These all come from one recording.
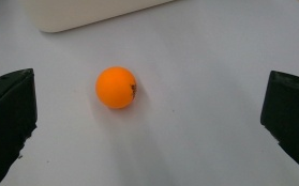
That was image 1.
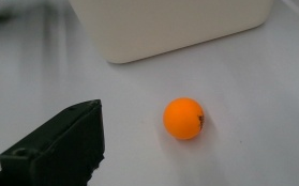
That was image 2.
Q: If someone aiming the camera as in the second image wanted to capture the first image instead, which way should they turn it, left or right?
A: right
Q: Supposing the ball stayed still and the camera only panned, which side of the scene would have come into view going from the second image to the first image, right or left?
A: right
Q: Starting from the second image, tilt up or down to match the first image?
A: down
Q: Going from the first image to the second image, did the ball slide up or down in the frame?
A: down
